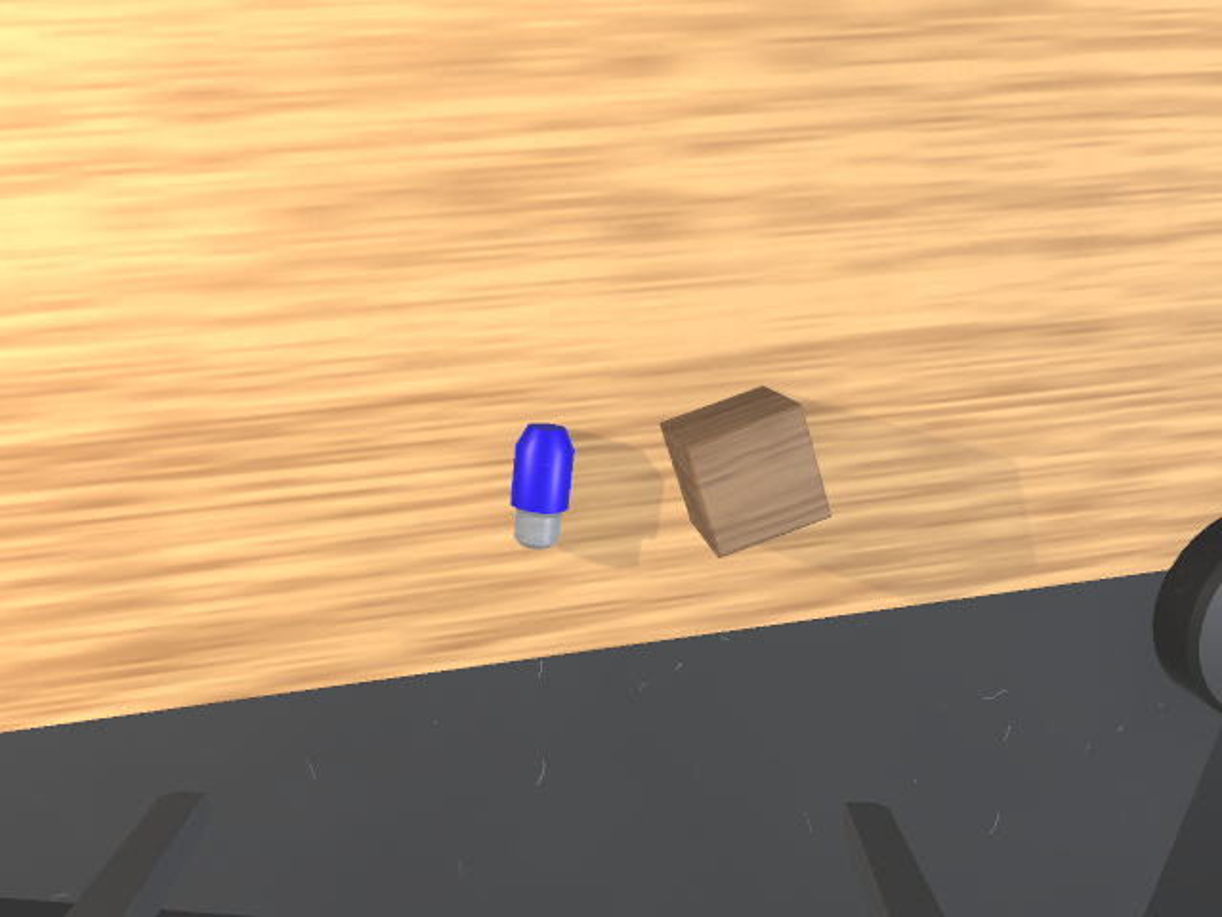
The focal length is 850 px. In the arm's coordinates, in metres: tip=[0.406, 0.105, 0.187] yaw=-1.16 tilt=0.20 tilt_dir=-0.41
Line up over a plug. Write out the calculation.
Plug: at (541, 484)
Going straight down, the gripper lands at: (498, 475)
Offset right in the image ≈ 0.013 m
Offset up in the image ≈ 0.002 m
Image right, in the arm's axes = (cos(yaw), sin(yaw)) = (cos(-1.16), sin(-1.16)) = (0.399, -0.917)
Image up, in the arm's axes = (-sin(yaw), cos(yaw)) = (0.917, 0.399)
Move = offset right * image right + offset up * image up = 0.013 * (0.399, -0.917) + 0.002 * (0.917, 0.399) = (0.007, -0.011) m
Goal = tip + move = (0.406, 0.105) + (0.007, -0.011) = (0.413, 0.094) m
Length of the move = sqrt(0.007^2 + (-0.011)^2) = 0.013 m
Lined up before the move (within 0.02 m)? 0.013 < 0.02, so yes
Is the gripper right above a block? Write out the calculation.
Block: at (747, 469)
Going straight down, the gripper lands at: (498, 475)
Offset right in the image ≈ 0.076 m
Offset up in the image ≈ 0.011 m
Image right, in the arm's axes = (cos(yaw), sin(yaw)) = (cos(-1.16), sin(-1.16)) = (0.399, -0.917)
Image up, in the arm's axes = (-sin(yaw), cos(yaw)) = (0.917, 0.399)
Move = offset right * image right + offset up * image up = 0.076 * (0.399, -0.917) + 0.011 * (0.917, 0.399) = (0.040, -0.065) m
Goal = tip + move = (0.406, 0.105) + (0.040, -0.065) = (0.446, 0.040) m
Length of the move = sqrt(0.040^2 + (-0.065)^2) = 0.076 m
Lined up (within 0.02 m)? 0.076 >= 0.02, so no
